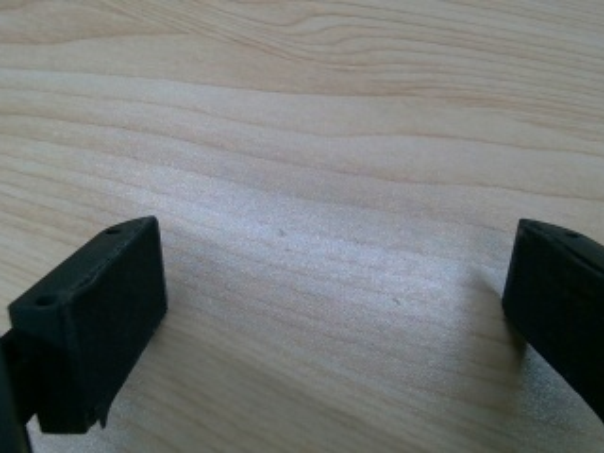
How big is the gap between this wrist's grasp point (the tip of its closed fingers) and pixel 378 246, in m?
0.013

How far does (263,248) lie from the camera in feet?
0.347

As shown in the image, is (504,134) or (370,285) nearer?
(370,285)

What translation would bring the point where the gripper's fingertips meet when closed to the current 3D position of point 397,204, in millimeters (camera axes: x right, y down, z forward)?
(17, -12, -1)

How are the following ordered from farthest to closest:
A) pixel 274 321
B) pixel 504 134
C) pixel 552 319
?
pixel 504 134 > pixel 274 321 > pixel 552 319

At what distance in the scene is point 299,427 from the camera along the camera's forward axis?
0.286 feet

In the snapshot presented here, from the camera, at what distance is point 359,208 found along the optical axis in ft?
0.365

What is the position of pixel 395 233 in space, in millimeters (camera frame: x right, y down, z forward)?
(25, 2, 108)

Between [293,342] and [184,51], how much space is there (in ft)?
0.340

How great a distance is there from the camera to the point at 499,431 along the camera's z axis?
0.087m

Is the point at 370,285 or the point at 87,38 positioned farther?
the point at 87,38

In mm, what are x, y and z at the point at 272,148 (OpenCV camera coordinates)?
(-9, -23, 120)

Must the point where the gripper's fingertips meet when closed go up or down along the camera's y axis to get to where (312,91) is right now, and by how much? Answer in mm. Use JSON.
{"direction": "up", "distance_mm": 49}

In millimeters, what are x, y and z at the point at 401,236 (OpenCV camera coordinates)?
(26, 3, 108)

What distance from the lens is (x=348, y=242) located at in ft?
0.350

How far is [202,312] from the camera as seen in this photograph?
0.098 meters

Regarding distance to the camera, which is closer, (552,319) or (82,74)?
(552,319)

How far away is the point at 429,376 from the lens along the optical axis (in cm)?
9.2

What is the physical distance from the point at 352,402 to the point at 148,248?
0.054 m

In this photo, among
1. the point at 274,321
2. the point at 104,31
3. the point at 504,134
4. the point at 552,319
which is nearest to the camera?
the point at 552,319

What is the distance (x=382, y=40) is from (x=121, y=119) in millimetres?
90

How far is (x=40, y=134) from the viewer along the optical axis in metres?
0.122

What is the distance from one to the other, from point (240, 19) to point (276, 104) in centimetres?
4.3

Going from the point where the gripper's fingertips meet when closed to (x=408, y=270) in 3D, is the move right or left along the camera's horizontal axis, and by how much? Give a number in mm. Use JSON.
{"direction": "right", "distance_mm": 18}

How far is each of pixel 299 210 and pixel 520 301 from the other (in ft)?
0.185

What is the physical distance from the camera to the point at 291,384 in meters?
0.091

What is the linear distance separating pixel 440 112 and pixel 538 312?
0.233 feet
